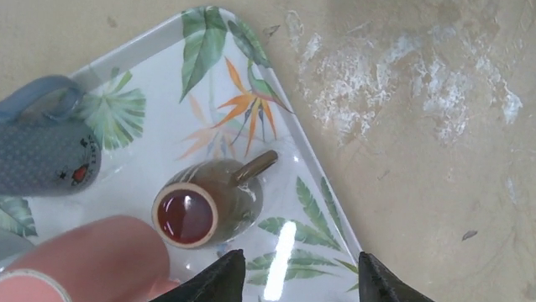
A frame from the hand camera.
Q: For a person standing where the camera is and facing the same way, which hand, right or left, is nearer to the mug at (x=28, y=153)?
A: left
Q: As the camera sees it, are both 'the gripper isn't right of the mug' and 'the mug isn't left of the gripper' true?
A: no
